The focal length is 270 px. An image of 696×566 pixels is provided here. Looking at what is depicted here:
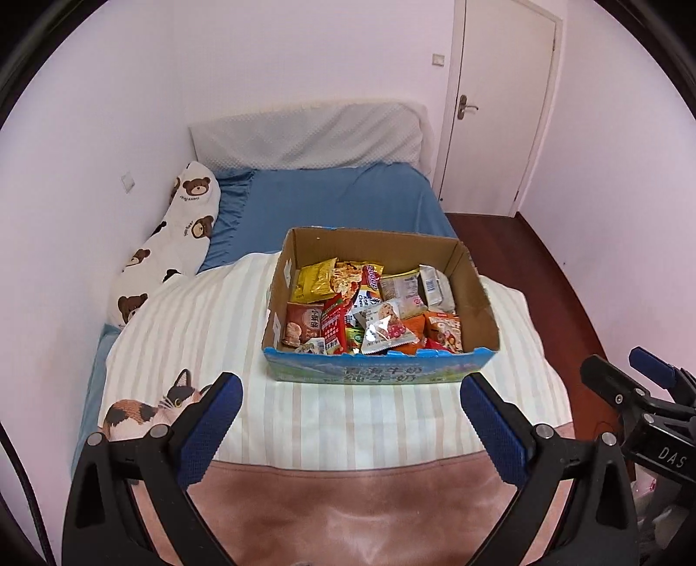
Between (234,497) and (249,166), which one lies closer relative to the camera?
(234,497)

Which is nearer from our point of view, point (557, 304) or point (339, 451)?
point (339, 451)

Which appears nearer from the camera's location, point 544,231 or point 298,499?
point 298,499

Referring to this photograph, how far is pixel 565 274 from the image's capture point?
157.7 cm

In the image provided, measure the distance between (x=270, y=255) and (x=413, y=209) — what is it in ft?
2.868

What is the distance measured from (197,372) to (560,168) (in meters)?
2.403

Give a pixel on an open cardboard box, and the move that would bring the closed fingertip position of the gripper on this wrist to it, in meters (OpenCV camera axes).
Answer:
(378, 374), offset (0.045, 0.076, 0.241)

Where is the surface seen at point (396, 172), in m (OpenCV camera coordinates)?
(0.294, -0.755, 1.480)

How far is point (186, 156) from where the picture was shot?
1304 mm

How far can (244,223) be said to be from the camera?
4.006 feet

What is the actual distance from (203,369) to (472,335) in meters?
0.453

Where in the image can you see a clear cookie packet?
(385,326)

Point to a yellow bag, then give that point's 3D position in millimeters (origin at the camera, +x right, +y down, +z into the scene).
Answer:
(313, 285), at (-60, -21, 474)

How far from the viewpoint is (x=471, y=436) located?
1.195 feet

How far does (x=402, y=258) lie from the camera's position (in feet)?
1.679

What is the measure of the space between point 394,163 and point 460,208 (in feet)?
2.625

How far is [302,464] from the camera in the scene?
1.084ft

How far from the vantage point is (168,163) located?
113.7cm

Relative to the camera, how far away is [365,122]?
54.26 inches

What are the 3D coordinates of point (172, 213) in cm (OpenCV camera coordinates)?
(-91.2, -43.4, 112.9)

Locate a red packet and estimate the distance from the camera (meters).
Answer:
(335,324), 0.418 meters

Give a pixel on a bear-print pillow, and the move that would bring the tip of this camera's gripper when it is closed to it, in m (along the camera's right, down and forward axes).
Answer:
(174, 244), offset (-0.802, -0.281, 0.908)
